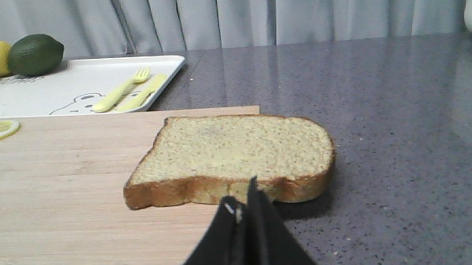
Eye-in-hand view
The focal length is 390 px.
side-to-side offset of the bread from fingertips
The left-right offset of the bread with respect to the end effector is 29mm to the left.
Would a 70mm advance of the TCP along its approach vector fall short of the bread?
Yes.
